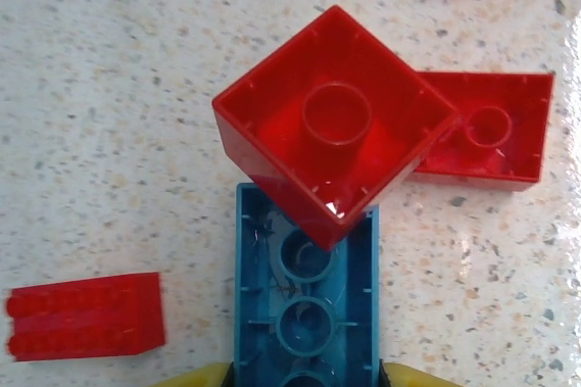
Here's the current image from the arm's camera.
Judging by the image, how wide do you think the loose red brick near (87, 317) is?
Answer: approx. 3.2 centimeters
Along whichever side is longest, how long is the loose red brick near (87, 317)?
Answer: approx. 6.6 centimeters
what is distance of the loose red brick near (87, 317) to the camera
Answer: approx. 15.8 centimeters
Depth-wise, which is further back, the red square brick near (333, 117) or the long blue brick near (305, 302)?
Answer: the long blue brick
